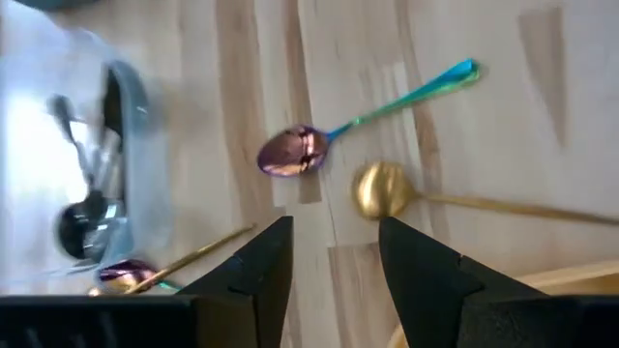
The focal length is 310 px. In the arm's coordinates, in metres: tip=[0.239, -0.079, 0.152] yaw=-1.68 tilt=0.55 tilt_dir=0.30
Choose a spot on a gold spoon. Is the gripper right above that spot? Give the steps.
Gold spoon: pixel (383, 189)
Where the gripper would land: (370, 228)
Error right in the image ≈ 0.013 m
Error up in the image ≈ 0.032 m
Image right, in the arm's axes = (cos(yaw), sin(yaw)) = (cos(-1.68), sin(-1.68)) = (-0.109, -0.994)
Image up, in the arm's axes = (-sin(yaw), cos(yaw)) = (0.994, -0.109)
Move = error right · image right + error up · image up = 0.013 · (-0.109, -0.994) + 0.032 · (0.994, -0.109) = (0.030, -0.016) m
Goal = tip + move = (0.239, -0.079) + (0.030, -0.016) = (0.269, -0.095) m
Length of the move = √(0.030² + (-0.016)²) = 0.034 m
Lined up (within 0.02 m)? 0.034 ≥ 0.02, so no
